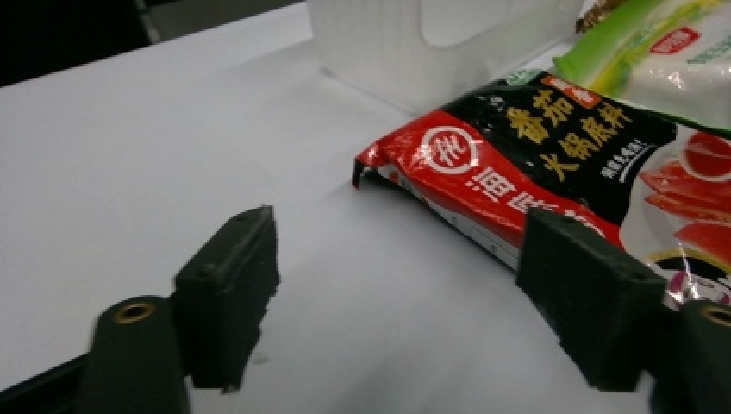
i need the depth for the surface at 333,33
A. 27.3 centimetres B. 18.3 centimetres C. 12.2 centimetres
A
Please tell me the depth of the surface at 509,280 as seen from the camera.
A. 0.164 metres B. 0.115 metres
A
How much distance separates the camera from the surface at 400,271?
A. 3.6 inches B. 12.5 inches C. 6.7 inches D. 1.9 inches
C
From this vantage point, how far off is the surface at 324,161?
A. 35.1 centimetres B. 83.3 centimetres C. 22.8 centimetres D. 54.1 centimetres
C
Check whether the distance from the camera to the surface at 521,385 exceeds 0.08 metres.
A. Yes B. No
A
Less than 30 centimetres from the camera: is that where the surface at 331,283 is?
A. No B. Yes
B
